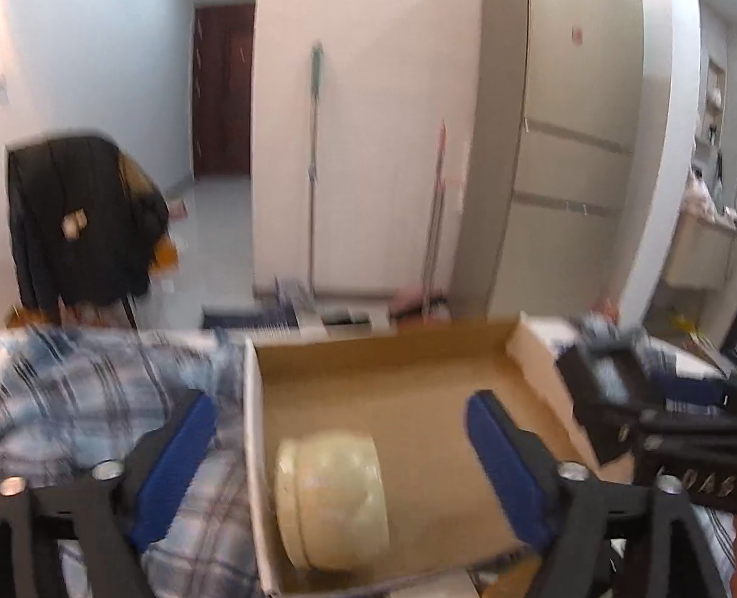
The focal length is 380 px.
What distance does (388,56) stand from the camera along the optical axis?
4.287 feet

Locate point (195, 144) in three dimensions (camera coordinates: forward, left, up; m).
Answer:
(3.687, 1.952, 1.771)

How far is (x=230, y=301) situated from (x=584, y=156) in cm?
168.1

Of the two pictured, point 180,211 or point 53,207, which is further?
point 180,211

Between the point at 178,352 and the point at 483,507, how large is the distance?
0.878 feet

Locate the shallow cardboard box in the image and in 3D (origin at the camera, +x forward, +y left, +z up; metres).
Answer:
(378, 348), at (0.303, -0.008, -0.040)

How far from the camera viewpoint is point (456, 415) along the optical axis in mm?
277

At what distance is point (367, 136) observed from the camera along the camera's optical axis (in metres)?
1.461

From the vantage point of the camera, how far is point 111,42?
1.703 metres

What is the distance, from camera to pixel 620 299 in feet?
4.920

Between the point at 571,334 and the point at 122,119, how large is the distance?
305.9cm

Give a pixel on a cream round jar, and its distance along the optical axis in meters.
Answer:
[332,497], 0.140 meters

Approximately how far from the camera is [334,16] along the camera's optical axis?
1.199m

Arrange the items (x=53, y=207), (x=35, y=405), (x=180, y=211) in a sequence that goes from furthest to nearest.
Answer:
1. (x=180, y=211)
2. (x=53, y=207)
3. (x=35, y=405)

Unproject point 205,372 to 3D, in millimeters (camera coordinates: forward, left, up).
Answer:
(279, 131, -61)

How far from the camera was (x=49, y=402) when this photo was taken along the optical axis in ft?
0.656

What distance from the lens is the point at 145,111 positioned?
249.2cm

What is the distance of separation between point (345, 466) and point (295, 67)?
5.103ft

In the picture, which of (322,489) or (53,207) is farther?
(53,207)
